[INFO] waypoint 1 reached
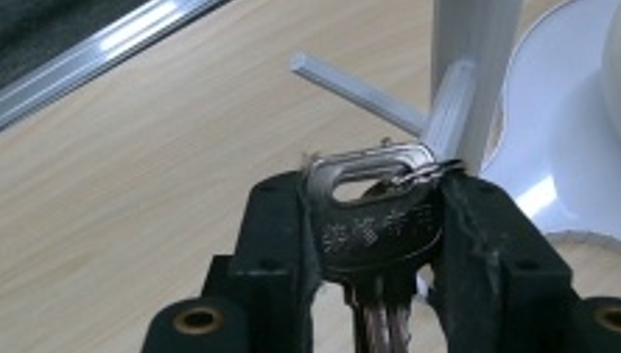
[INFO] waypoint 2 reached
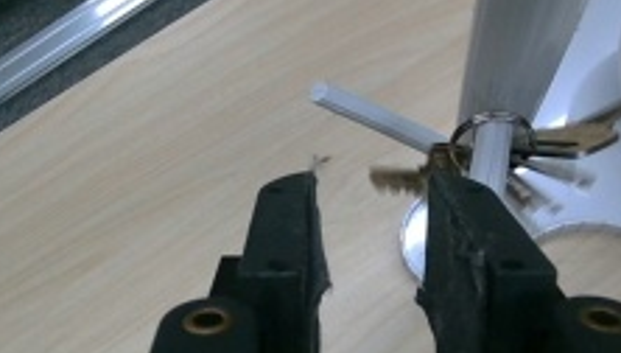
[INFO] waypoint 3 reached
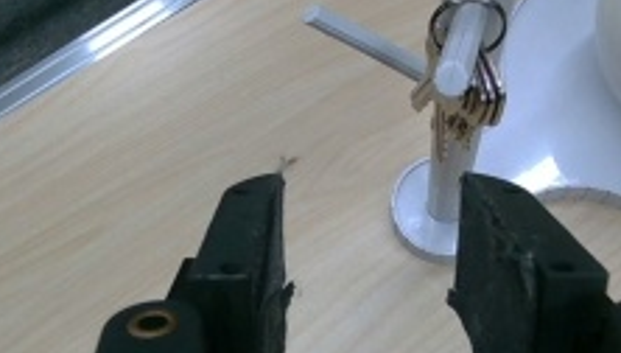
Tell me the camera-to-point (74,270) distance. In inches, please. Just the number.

14.1

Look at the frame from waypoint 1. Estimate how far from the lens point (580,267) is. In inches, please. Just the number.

12.4

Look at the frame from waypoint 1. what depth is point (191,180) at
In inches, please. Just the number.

14.6

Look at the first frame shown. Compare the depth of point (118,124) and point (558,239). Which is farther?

point (118,124)

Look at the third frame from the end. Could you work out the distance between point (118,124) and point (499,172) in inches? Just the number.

9.4

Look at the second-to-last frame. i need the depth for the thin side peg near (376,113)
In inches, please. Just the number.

7.6

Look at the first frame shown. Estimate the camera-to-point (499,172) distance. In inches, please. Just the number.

13.1

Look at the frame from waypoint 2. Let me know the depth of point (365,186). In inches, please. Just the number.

13.8

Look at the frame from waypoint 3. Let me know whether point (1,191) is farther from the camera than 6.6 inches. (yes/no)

Yes.

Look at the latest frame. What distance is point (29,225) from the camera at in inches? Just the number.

14.8

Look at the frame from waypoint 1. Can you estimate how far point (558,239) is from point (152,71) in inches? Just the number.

10.8

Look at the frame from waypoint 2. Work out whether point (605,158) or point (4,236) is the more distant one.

point (4,236)

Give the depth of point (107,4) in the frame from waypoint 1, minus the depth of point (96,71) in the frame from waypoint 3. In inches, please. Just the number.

34.0

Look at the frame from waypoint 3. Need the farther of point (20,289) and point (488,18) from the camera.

point (20,289)

